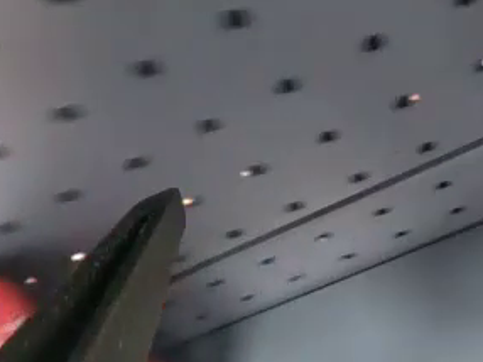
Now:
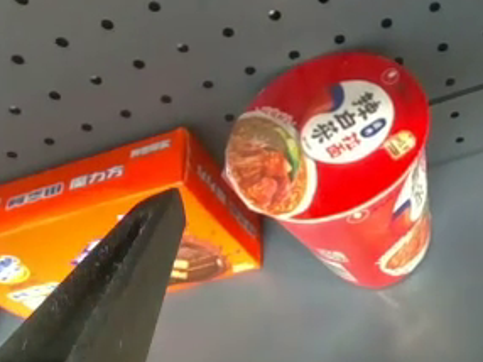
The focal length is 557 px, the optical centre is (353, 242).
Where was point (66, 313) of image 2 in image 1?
on the gripper
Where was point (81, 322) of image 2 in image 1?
on the gripper
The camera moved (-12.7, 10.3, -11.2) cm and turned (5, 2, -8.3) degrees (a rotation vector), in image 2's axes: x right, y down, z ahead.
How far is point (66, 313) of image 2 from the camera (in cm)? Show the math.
In image 1: it moves with the camera, so can't triangulate
Estimated depth ≈ 8.7 cm
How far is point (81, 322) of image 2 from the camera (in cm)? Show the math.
In image 1: it moves with the camera, so can't triangulate
Estimated depth ≈ 8.7 cm
